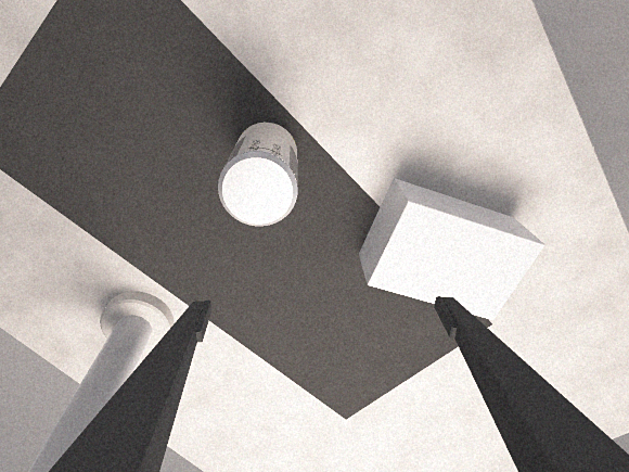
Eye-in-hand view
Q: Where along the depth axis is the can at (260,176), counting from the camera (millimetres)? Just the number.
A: 323
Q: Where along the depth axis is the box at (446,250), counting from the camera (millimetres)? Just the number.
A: 423
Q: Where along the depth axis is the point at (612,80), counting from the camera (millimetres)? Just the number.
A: 1209
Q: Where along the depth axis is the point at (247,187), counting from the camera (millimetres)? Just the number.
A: 327
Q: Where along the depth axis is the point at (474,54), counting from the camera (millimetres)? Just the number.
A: 403
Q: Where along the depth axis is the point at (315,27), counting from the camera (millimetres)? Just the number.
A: 386
